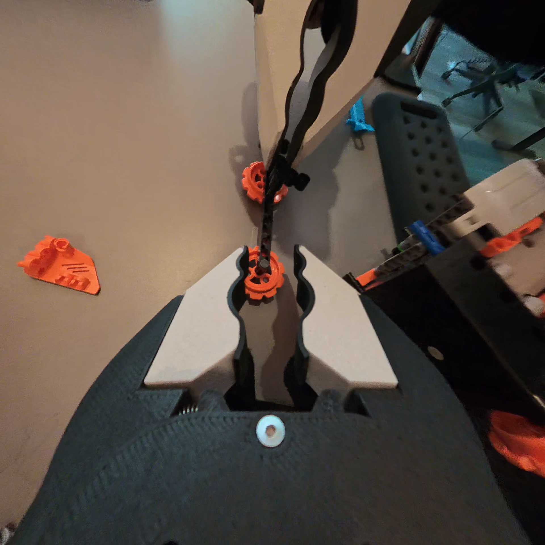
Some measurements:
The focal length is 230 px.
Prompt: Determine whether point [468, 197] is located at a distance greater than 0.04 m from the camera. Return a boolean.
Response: True

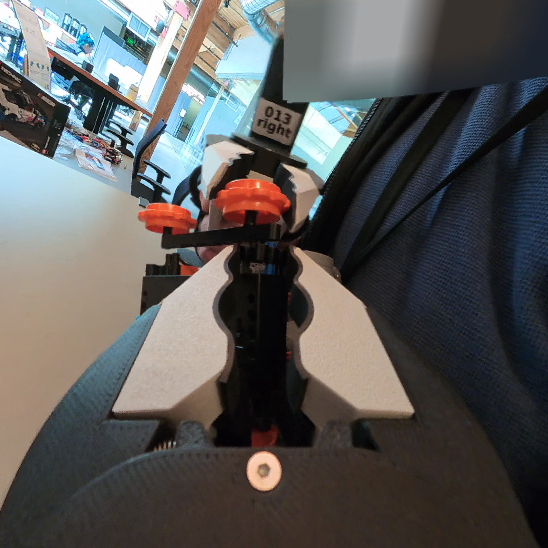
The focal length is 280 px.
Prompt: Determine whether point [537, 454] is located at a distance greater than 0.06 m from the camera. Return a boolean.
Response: True

